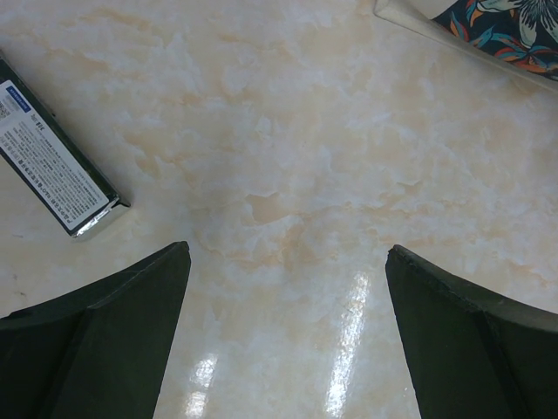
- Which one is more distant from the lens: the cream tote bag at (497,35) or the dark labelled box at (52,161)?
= cream tote bag
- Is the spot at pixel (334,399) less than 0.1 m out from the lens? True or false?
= False.
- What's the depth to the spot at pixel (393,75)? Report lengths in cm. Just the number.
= 35.1
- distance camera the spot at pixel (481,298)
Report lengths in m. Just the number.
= 0.087
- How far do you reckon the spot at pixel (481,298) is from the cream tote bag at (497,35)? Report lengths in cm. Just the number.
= 31.9
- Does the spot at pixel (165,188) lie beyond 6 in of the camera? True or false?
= True.
